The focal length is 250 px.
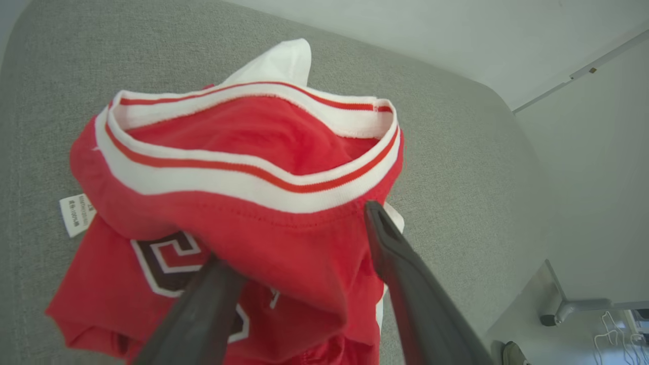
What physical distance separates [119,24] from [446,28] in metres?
0.471

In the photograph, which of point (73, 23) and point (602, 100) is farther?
point (602, 100)

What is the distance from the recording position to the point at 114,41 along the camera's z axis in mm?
176

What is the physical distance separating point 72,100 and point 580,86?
36.85 inches

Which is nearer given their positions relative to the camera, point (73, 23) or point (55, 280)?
point (55, 280)

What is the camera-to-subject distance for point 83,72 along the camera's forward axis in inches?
6.39

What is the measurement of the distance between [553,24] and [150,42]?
2.054ft

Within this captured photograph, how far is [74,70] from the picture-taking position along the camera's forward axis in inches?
6.33

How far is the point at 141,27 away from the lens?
188 mm

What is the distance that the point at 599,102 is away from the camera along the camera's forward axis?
0.604m

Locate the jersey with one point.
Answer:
[243,167]

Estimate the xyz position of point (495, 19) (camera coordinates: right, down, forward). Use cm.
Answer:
(28.9, -31.1, 40.6)

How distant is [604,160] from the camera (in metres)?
0.668

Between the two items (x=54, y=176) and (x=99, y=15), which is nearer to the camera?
(x=54, y=176)

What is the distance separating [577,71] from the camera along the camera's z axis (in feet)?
1.781

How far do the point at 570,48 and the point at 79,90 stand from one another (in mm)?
769

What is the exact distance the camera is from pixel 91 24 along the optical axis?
172mm

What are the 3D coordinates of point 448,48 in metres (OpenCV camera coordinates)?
(0.239, -0.296, 0.473)
